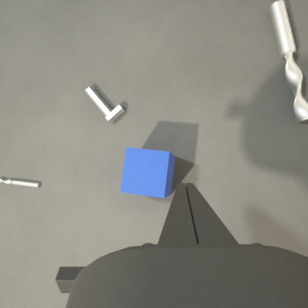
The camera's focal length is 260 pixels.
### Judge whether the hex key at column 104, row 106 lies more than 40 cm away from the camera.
No.

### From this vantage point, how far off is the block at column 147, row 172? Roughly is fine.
19 cm.

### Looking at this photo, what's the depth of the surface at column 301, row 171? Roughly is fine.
20 cm.

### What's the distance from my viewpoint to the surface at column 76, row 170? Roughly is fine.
24 cm.

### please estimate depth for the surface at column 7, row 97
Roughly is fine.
26 cm.

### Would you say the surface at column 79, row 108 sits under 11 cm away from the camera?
No.

